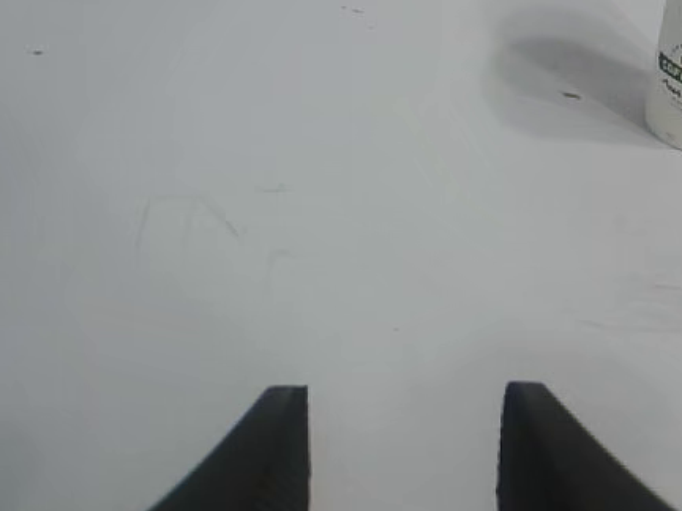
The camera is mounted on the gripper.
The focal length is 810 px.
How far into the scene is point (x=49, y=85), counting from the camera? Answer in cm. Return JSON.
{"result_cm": 52.0}
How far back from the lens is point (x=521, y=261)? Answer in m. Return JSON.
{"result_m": 0.430}
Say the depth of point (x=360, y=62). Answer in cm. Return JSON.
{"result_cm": 52.1}
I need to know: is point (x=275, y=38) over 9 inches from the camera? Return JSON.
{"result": true}
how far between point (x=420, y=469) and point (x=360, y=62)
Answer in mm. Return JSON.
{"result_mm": 269}
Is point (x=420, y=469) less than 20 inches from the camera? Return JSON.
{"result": true}
